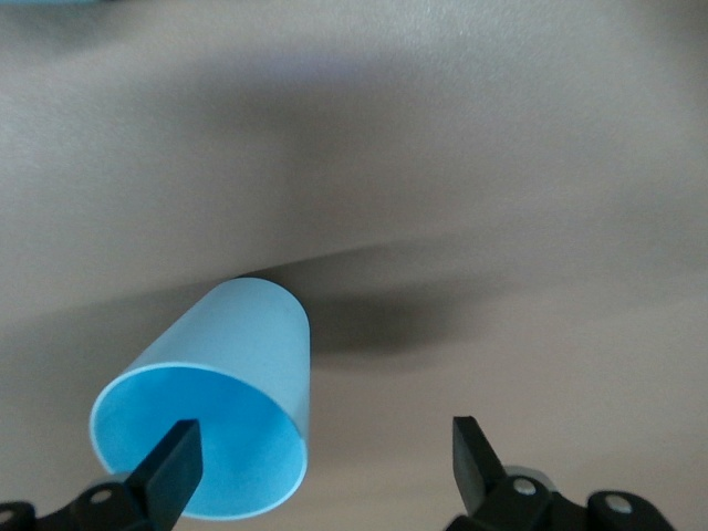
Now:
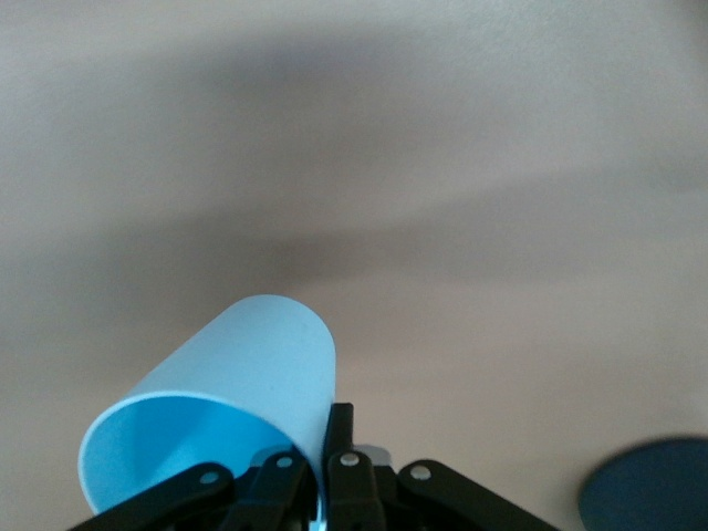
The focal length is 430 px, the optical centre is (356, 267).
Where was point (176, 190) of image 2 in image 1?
[62, 300]
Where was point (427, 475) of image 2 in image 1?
on the gripper
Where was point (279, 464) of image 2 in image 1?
on the gripper
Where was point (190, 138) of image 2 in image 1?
[69, 240]
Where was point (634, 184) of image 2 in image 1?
[627, 266]
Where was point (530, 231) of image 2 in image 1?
[501, 327]
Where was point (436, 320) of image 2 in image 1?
[397, 432]
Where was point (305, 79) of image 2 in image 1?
[196, 164]
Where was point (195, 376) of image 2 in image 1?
moved
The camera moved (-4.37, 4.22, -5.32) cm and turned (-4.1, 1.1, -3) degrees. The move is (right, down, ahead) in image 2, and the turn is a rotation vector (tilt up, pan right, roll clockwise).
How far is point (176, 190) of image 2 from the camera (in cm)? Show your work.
In image 1: (62, 300)
Lens distortion: small
With the camera's turn undone = (62, 300) rotated by (4.1, -1.1, 3) degrees = (50, 254)
Parallax in x = 50 − 176 = -126 px
Pixels from centre = 50 − 356 = -306 px
Depth = (focal length × move right − pixels from centre × move ahead) ÷ parallax = (430 × (-4.37) − (-306) × (-5.32)) ÷ (-126) = (-1879.1 − 1627.92) ÷ (-126) = -3507.02 ÷ (-126) = 27.8 cm
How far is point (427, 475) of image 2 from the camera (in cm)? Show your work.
In image 1: it moves with the camera, so can't triangulate
Estimated depth ≈ 10.7 cm
